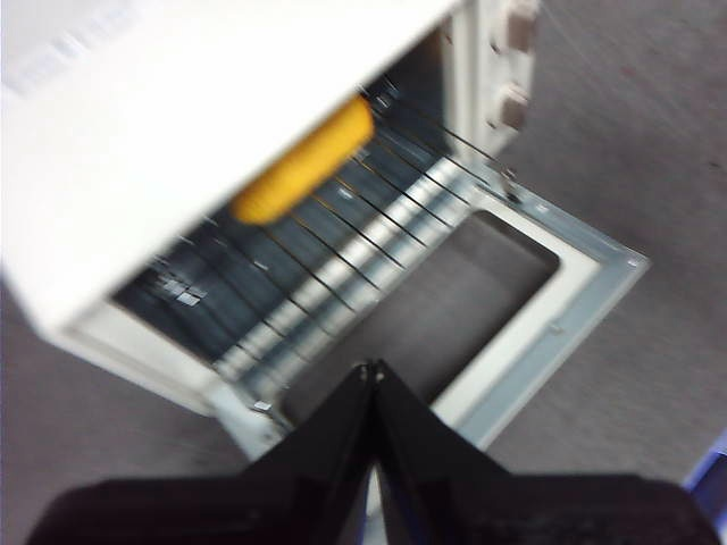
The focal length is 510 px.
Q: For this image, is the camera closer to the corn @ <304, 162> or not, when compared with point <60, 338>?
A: no
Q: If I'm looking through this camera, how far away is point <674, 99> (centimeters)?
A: about 47.8 centimeters
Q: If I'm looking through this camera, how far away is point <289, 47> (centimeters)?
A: about 29.3 centimeters
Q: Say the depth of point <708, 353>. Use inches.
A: about 14.6 inches
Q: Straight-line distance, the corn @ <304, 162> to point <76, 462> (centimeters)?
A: about 30.7 centimeters
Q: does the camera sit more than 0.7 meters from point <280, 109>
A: no
